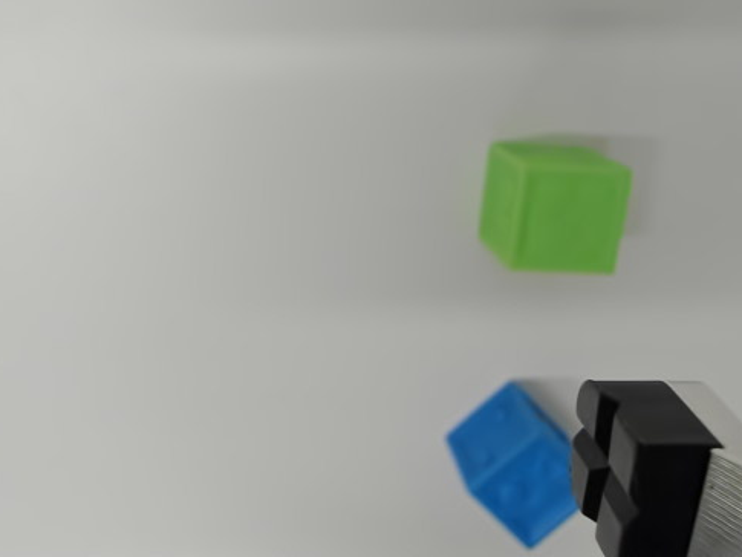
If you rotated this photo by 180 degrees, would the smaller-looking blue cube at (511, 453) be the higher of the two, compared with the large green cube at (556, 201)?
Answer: yes
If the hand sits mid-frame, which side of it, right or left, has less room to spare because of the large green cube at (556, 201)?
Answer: right
